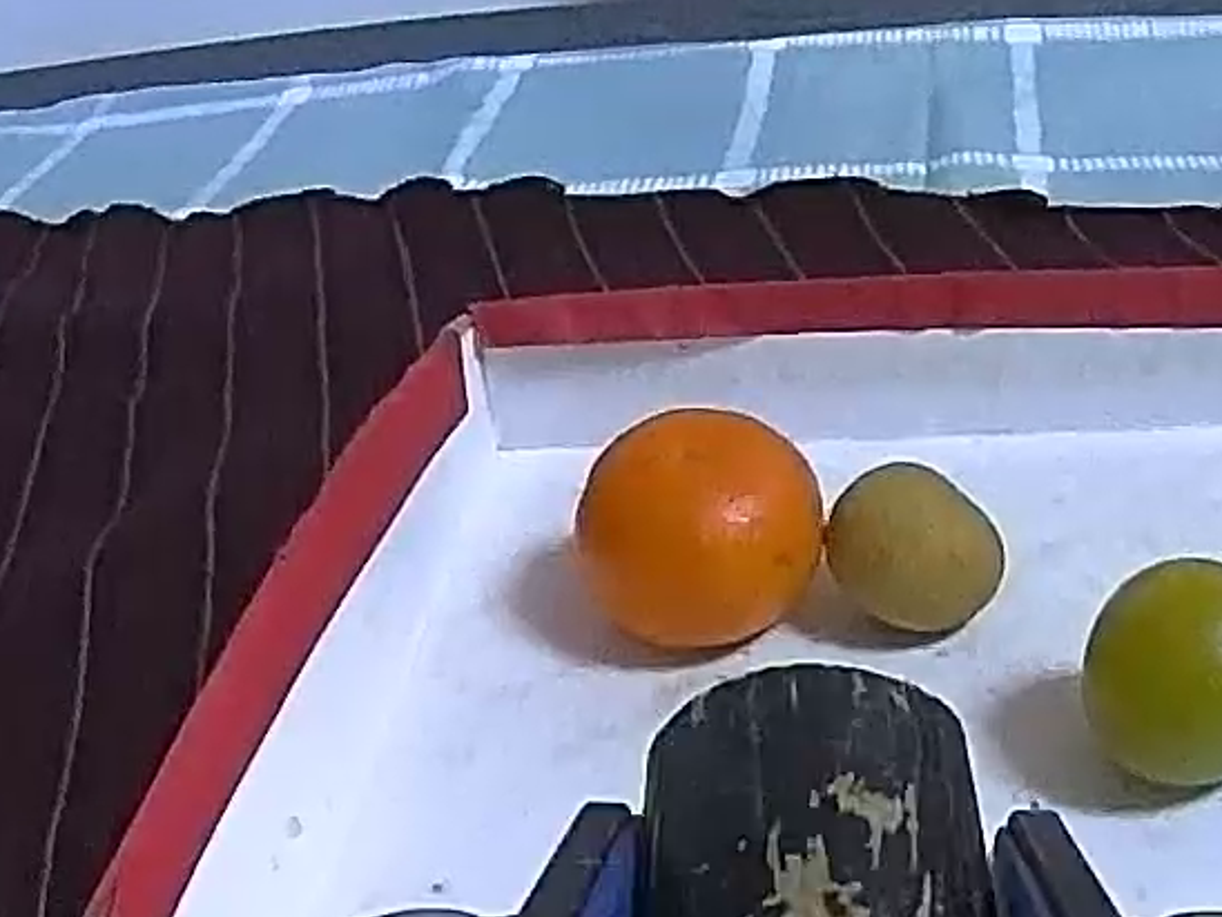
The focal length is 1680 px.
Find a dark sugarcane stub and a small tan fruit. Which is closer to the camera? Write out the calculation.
Dark sugarcane stub: at (815, 837), depth ≈ 13.5 cm
Small tan fruit: at (915, 552), depth ≈ 27.9 cm
Compare the depths: 13.5 < 27.9
Closer to the camera: dark sugarcane stub
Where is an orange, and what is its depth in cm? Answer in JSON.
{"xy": [696, 525], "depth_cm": 27.6}
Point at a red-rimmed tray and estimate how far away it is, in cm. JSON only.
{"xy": [302, 570], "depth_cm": 26.5}
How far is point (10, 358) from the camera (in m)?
0.41
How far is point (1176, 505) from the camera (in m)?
0.32
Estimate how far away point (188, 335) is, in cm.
41.6
